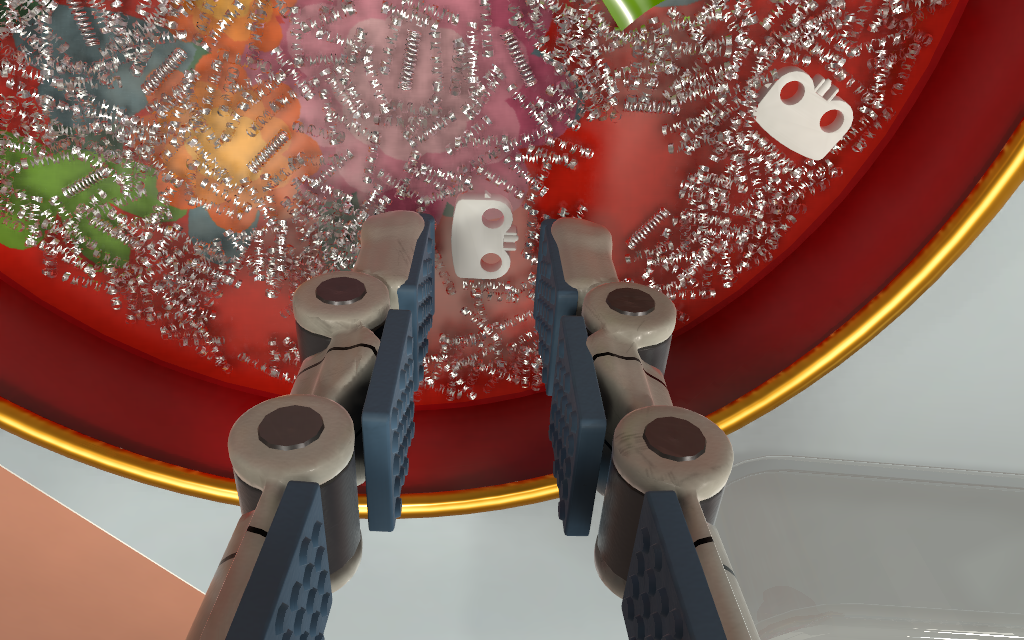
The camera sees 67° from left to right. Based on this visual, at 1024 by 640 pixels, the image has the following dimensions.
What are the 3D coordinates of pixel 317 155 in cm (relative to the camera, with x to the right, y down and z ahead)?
(-3.8, -3.2, 15.1)

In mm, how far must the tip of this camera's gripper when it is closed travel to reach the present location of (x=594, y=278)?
22

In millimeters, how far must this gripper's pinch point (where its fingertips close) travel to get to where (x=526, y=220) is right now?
32

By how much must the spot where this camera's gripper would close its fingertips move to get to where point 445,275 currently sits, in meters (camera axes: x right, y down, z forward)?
(-0.010, -0.009, 0.030)

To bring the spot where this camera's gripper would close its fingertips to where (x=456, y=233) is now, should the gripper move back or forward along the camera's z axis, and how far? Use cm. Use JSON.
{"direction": "forward", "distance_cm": 2.1}

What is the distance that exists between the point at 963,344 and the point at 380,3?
15.5 centimetres

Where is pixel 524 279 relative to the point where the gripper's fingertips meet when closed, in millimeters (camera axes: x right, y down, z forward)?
(8, -8, 31)

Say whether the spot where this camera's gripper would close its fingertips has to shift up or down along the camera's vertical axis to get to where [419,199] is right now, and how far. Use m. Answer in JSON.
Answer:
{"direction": "up", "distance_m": 0.024}

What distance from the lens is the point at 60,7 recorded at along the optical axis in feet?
0.45

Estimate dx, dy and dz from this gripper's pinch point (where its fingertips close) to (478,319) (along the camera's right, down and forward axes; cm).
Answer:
(-0.3, 0.1, 3.7)

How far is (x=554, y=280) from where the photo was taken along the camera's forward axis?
5.15 inches

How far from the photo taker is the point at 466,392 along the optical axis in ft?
0.62

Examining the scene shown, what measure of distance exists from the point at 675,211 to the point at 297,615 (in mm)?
112

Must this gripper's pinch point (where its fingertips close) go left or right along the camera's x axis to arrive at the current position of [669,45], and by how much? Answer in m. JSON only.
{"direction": "right", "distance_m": 0.033}

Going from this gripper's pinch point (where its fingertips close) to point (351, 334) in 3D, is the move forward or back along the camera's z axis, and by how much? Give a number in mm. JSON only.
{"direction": "back", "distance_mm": 25}

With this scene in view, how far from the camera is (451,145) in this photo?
0.15m

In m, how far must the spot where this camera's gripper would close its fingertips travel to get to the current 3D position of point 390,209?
0.04

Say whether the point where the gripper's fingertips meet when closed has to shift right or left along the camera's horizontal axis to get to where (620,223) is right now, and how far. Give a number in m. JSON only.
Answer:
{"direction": "right", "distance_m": 0.028}

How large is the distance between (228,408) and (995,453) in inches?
7.84

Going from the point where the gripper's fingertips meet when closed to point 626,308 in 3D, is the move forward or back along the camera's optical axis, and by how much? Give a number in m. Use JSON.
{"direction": "back", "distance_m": 0.019}
